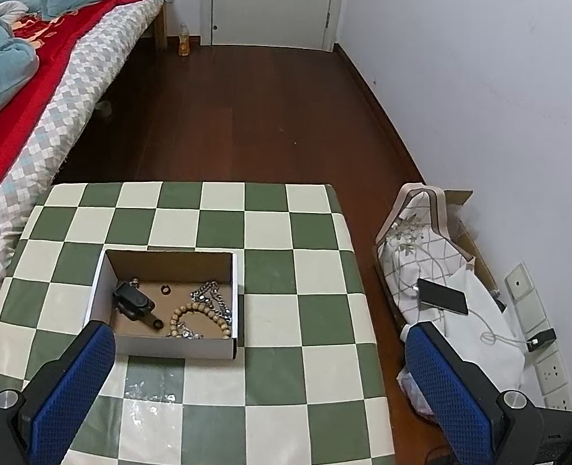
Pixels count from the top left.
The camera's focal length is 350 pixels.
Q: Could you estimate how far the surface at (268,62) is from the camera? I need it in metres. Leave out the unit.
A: 1.999
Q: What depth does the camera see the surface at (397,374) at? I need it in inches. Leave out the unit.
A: 34.0
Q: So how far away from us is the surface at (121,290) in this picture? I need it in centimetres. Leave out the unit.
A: 40.3
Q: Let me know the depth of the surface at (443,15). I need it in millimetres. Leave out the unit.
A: 997
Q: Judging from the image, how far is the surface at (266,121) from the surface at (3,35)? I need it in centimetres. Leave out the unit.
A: 116.1
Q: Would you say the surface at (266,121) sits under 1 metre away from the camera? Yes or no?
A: No.
